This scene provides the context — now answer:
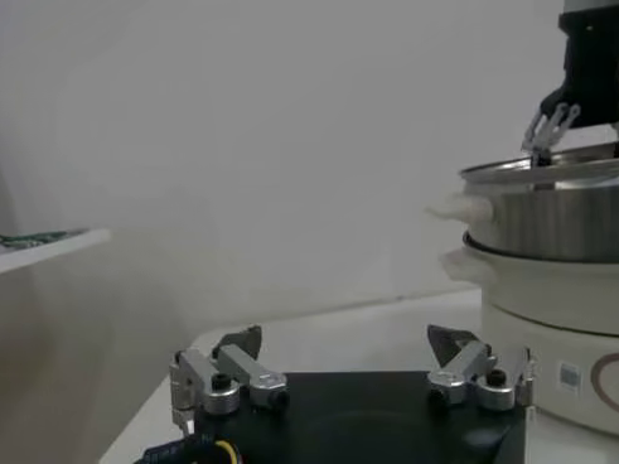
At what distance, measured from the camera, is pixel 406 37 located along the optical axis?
0.656 metres

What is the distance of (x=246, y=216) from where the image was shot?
2.361 feet

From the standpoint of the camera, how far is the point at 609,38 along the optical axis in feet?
1.222

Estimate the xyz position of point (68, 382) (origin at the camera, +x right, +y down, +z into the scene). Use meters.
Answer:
(-0.451, 0.282, 0.784)

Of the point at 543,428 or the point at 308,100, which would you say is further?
the point at 308,100

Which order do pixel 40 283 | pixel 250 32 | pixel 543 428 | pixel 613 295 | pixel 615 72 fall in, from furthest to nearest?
1. pixel 40 283
2. pixel 250 32
3. pixel 615 72
4. pixel 543 428
5. pixel 613 295

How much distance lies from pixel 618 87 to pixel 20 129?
0.853 m

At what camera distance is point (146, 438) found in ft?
1.446

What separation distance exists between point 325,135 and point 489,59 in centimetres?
29.0

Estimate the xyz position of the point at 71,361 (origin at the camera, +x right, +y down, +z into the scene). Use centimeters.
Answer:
(-44.3, 24.0, 77.8)

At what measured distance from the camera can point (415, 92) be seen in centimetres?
67.1

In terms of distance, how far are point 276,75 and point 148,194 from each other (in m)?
0.298

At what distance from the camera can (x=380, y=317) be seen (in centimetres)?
66.5

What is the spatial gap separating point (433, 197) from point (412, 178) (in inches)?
1.88

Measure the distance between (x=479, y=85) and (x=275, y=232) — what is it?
0.416m

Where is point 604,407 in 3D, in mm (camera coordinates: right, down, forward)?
(226, 134, 304)

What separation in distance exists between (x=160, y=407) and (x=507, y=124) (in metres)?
0.661

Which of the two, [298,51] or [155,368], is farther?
[155,368]

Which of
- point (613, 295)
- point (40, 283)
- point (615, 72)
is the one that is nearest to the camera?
point (613, 295)

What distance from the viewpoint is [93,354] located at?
2.538 feet

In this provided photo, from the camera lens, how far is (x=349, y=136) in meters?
0.688

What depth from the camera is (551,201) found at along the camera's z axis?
305mm
